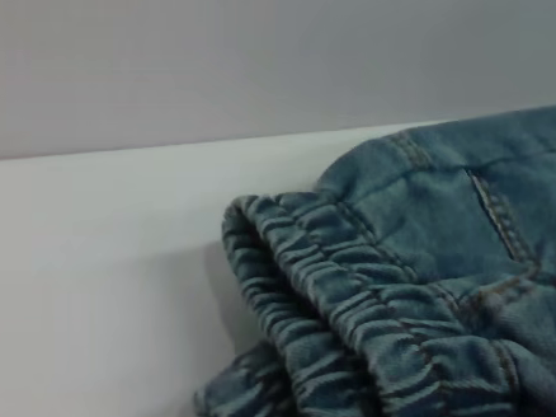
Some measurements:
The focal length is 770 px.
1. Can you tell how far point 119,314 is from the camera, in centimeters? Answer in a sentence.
Point 119,314 has a depth from the camera of 25.2 centimeters.
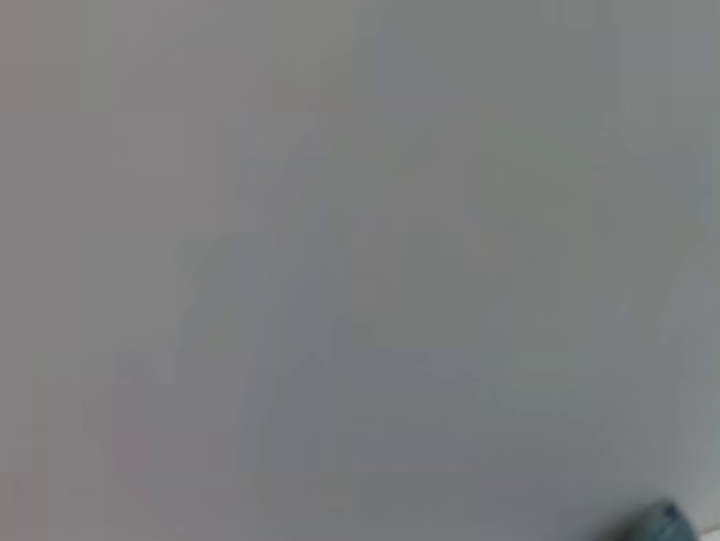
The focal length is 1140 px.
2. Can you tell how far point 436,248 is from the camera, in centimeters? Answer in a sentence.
Point 436,248 has a depth from the camera of 43.3 centimeters.
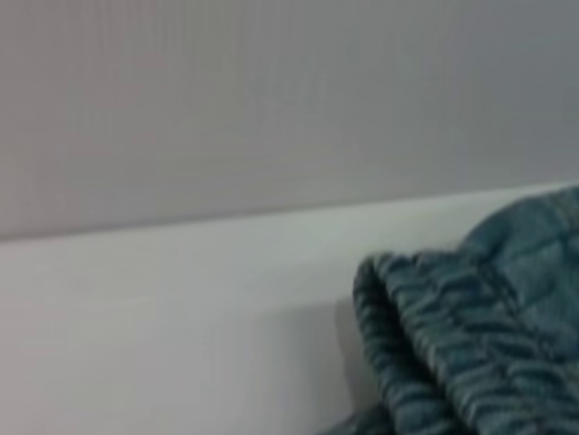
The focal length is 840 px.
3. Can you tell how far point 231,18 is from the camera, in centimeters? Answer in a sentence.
Point 231,18 has a depth from the camera of 28.2 centimeters.
